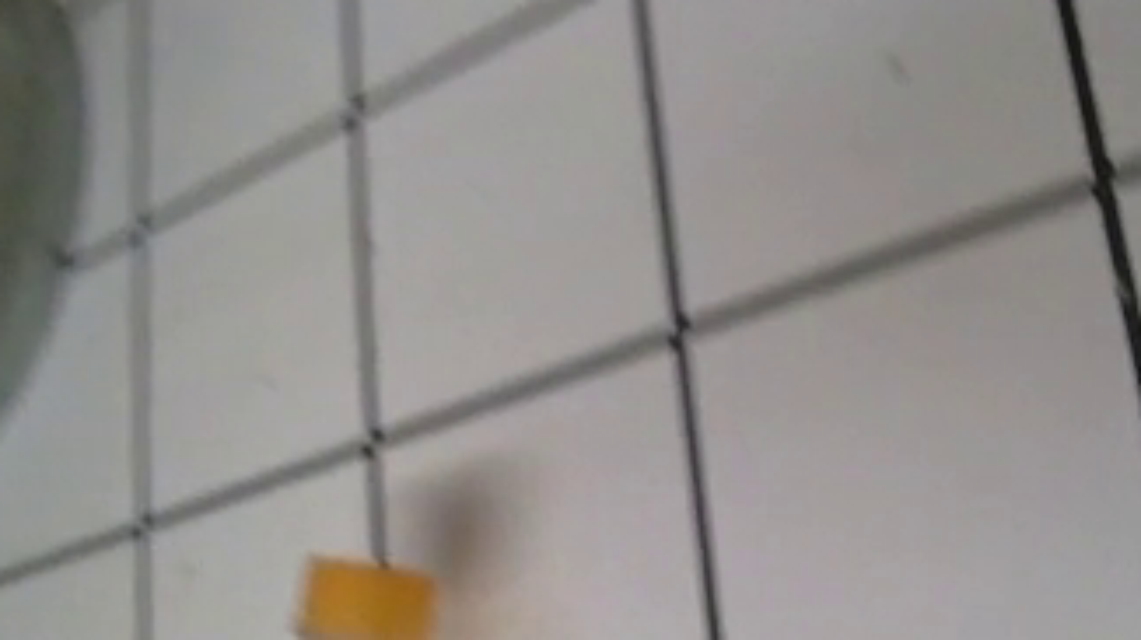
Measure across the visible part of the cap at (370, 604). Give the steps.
Physical span ~ 2.9 cm
Opposite edges: (302, 596), (431, 612)
Span in pixels = sqrt((431 - 302)**2 + (612 - 596)**2) = 130 px
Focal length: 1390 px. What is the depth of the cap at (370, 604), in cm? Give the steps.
Distance from the camera = focal length * physical span / span in pixels = 1390 * 2.9 / 130 = 31.0 cm
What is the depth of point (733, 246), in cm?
31.4
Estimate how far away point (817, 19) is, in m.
0.311
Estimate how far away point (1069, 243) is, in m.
0.269
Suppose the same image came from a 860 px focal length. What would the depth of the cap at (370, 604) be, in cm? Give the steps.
Distance from the camera = focal length * physical span / span in pixels = 860 * 2.9 / 130 = 19.2 cm
